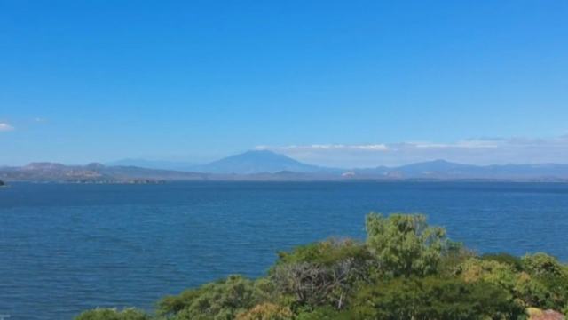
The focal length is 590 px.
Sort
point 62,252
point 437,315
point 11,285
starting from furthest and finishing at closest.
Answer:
point 62,252 → point 11,285 → point 437,315

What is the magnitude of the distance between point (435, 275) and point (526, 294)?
214 inches

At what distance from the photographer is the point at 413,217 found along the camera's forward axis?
2902cm

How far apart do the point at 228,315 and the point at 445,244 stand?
40.3ft

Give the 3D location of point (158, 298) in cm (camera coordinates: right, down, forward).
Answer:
(-936, 1028, 4409)

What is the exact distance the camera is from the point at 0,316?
38.6 metres

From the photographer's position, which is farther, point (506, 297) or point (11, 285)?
point (11, 285)

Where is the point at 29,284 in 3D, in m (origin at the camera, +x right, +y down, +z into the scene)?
(-20.89, 10.25, 48.62)

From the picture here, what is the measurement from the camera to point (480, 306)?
2384cm

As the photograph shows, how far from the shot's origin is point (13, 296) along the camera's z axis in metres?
44.8

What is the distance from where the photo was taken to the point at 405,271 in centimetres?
2809

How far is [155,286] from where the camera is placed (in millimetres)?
48469

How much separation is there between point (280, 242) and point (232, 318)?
4516 centimetres

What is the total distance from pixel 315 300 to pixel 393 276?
13.0ft

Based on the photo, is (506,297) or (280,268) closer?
(506,297)

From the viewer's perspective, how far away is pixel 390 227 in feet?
92.4

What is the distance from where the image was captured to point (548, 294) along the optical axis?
29.8 m

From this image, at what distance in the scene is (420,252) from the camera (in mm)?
27797

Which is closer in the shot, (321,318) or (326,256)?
(321,318)

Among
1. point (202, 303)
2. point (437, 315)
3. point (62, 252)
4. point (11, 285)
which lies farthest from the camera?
point (62, 252)

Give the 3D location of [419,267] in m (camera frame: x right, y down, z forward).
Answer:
(6.33, 5.00, 27.67)

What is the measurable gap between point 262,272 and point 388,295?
102 feet

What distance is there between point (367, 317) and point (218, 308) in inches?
310
